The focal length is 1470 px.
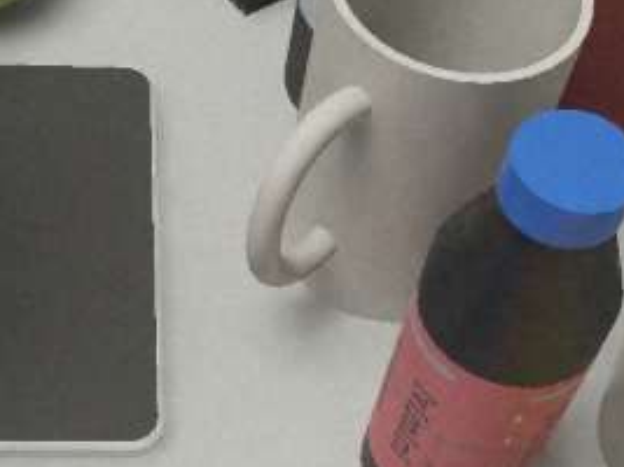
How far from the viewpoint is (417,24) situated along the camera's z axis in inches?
18.46

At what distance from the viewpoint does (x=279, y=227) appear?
40.9 cm

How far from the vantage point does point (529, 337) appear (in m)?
0.351

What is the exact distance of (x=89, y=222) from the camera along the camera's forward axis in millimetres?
474
